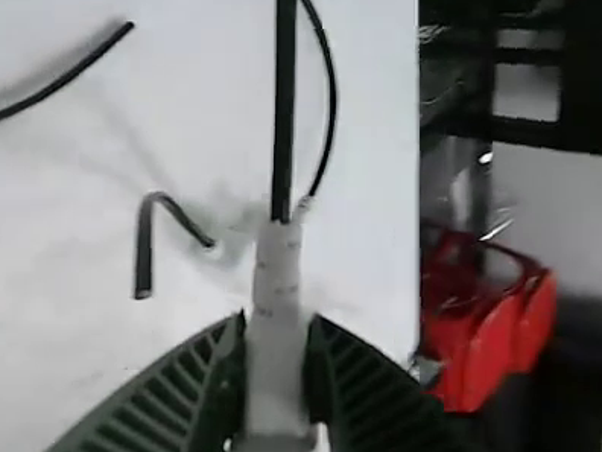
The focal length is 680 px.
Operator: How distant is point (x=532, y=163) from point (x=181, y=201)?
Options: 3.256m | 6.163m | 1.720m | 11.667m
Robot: 1.720m
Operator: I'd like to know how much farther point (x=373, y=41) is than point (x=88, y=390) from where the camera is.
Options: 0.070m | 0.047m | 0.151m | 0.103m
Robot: 0.151m
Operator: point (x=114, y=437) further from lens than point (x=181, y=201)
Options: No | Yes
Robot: No
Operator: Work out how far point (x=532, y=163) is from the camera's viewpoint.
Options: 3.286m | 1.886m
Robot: 1.886m
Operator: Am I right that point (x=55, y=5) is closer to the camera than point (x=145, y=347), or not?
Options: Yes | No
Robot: Yes
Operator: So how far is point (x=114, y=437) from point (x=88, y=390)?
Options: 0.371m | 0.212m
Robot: 0.212m
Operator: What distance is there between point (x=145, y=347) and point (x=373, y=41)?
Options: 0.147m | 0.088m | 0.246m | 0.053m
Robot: 0.246m
